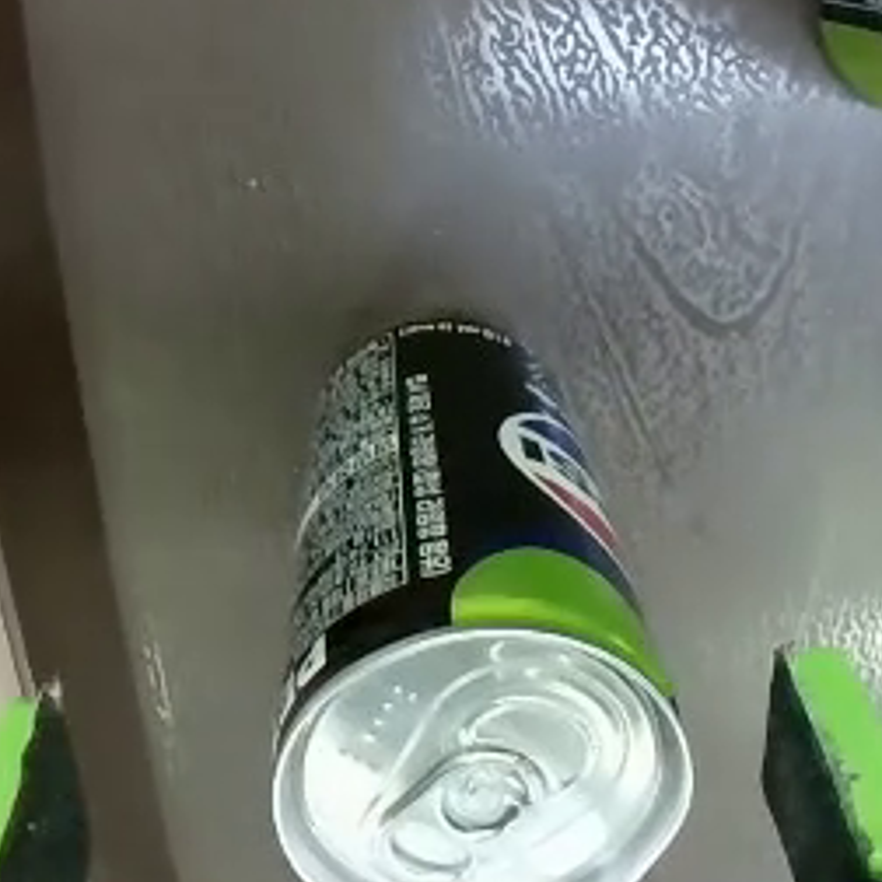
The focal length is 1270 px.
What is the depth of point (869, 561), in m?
0.279
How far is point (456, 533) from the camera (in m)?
0.164
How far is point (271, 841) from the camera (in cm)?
29.8
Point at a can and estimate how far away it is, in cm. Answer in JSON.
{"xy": [484, 757], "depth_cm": 14.8}
